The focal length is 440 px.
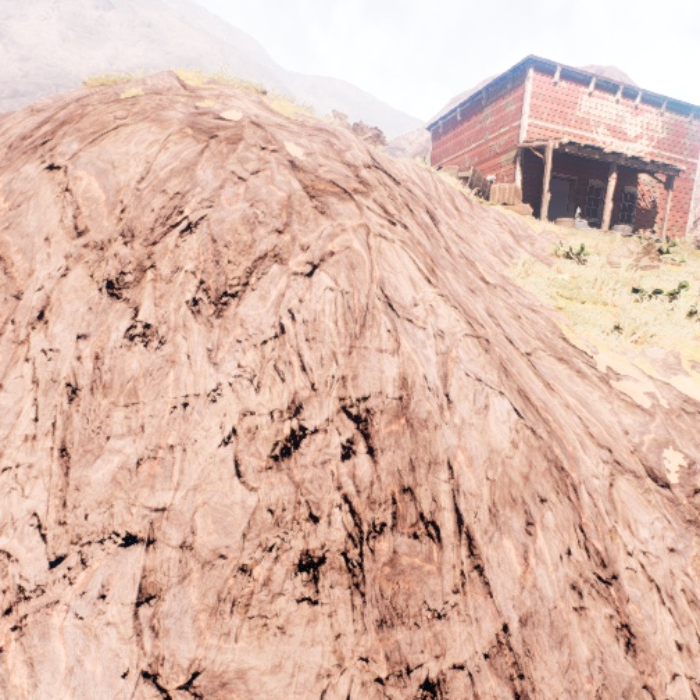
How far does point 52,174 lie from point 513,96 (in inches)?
738

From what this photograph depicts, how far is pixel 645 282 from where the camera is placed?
6772 millimetres

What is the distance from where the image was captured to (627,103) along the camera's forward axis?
61.6ft

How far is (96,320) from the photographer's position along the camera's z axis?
3326mm

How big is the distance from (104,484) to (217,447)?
71 cm

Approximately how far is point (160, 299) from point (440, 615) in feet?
9.23

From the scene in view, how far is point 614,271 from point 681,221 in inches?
652

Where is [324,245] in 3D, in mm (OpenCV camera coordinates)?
(-186, -784, 3429)

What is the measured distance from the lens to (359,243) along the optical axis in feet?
11.5

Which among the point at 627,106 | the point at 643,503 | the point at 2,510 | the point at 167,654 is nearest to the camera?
the point at 167,654

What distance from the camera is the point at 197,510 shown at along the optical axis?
8.79 ft

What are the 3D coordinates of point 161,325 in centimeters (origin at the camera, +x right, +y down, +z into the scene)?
(-131, -16, 321)

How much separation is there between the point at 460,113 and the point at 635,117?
7.61 m

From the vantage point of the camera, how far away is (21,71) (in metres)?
74.8

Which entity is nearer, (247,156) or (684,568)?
(684,568)

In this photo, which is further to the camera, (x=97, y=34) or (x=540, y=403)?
(x=97, y=34)

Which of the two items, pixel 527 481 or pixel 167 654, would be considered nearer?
pixel 167 654

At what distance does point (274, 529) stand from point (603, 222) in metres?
18.8

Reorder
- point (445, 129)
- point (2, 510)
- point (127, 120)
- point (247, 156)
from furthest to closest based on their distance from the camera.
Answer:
point (445, 129) > point (127, 120) > point (247, 156) > point (2, 510)

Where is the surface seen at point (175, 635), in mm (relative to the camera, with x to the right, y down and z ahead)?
(-961, 1585, 2433)

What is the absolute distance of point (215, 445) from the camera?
9.25 ft

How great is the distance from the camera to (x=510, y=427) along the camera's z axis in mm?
3076

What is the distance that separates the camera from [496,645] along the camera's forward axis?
2435 mm
